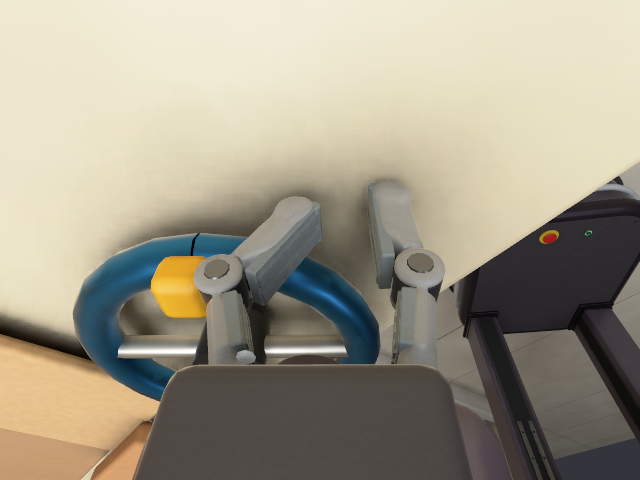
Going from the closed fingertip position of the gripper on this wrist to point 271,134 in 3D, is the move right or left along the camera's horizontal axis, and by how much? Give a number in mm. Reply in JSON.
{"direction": "left", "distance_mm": 17}

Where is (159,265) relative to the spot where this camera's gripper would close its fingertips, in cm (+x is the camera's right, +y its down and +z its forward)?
(-4.9, 1.3, -1.5)

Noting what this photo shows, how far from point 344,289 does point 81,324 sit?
99 millimetres

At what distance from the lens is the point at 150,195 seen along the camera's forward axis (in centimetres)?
12.8

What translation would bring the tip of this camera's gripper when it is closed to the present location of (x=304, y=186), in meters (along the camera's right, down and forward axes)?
(-0.008, -0.012, 0.004)

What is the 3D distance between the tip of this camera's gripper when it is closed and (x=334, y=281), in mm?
21

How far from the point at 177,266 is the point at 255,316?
61 millimetres

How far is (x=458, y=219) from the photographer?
133 millimetres

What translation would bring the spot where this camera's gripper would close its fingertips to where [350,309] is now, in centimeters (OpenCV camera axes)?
(0.9, 3.1, 1.0)

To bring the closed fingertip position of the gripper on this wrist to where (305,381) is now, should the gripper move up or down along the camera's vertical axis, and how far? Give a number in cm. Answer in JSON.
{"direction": "down", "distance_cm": 2.1}

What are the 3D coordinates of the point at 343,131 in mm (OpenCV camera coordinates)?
(7, -33, 110)

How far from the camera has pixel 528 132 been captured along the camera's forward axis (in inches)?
4.31

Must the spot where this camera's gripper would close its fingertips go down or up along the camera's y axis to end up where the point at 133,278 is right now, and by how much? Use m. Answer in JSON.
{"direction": "down", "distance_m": 0.018}

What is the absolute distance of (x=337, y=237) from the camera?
140mm

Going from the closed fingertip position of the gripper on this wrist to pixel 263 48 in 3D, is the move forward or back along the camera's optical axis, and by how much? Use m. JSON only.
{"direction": "back", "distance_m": 0.025}

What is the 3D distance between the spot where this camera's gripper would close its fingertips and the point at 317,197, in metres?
0.012

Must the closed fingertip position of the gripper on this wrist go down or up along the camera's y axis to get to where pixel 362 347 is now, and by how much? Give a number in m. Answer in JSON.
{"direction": "down", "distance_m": 0.049}

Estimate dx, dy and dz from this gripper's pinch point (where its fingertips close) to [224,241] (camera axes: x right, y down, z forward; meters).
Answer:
(-0.033, 0.006, -0.004)

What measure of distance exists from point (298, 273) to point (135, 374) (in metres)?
0.105

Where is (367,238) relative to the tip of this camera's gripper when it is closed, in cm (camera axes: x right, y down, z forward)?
(1.6, 0.5, 2.0)
